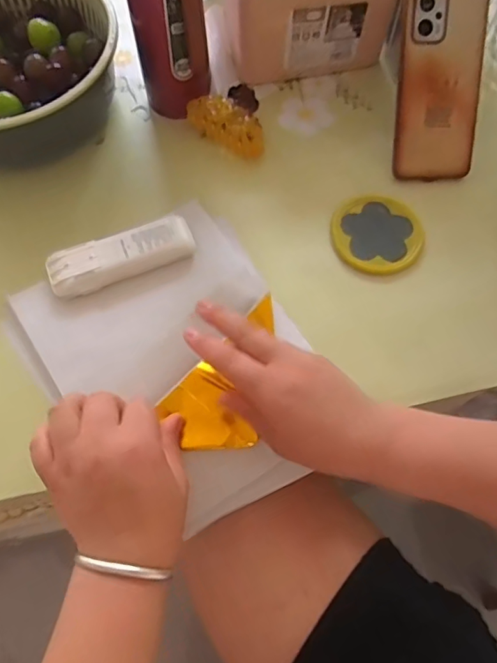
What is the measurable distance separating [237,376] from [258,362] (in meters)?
0.017

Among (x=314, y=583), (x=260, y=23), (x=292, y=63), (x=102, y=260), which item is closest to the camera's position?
(x=314, y=583)

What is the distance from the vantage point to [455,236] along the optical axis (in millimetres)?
473

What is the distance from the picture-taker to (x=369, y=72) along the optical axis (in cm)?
56.6

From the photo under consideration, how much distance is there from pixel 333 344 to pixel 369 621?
0.858ft

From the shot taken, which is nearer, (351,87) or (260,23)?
(260,23)

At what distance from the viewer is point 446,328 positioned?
44.8 centimetres

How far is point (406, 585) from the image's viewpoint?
1.535 feet

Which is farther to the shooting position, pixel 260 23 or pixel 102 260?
pixel 260 23

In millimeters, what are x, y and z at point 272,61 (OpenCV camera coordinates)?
(25, -278, 532)

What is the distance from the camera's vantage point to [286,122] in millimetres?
534

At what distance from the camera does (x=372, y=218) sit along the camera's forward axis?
481mm

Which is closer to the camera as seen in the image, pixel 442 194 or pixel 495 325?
pixel 495 325

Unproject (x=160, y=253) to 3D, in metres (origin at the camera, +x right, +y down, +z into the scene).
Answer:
(-0.077, -0.068, 0.445)

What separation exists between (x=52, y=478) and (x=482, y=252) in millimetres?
402

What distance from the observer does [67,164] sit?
52.3cm

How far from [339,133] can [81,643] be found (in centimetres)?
49.3

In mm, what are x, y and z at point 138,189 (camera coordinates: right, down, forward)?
(-108, -139, 504)

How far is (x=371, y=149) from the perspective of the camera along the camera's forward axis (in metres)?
0.520

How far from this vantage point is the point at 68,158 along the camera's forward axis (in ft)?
1.724

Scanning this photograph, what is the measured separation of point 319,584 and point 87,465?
21.1cm

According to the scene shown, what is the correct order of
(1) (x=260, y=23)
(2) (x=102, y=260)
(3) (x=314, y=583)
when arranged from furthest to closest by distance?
(1) (x=260, y=23), (2) (x=102, y=260), (3) (x=314, y=583)

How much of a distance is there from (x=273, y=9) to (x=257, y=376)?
0.363 metres
